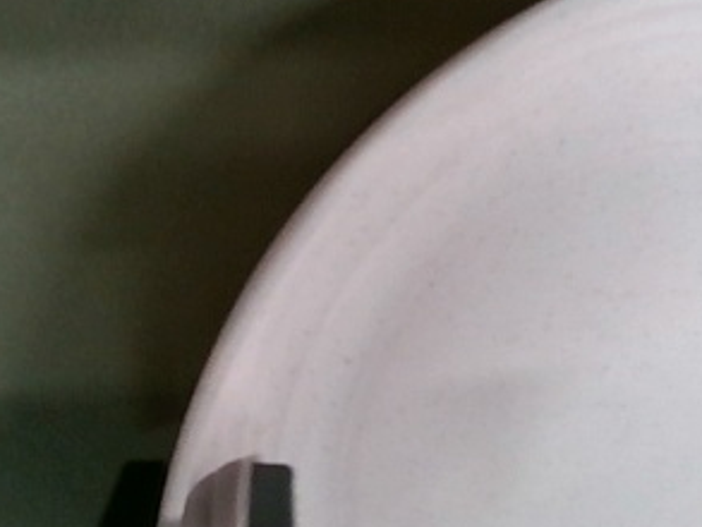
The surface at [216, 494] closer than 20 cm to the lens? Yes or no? Yes.
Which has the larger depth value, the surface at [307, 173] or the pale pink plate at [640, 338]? pale pink plate at [640, 338]
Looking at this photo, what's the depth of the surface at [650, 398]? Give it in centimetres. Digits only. 19.2
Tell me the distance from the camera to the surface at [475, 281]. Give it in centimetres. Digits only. 16.4
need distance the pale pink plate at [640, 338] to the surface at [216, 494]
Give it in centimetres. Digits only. 8.7
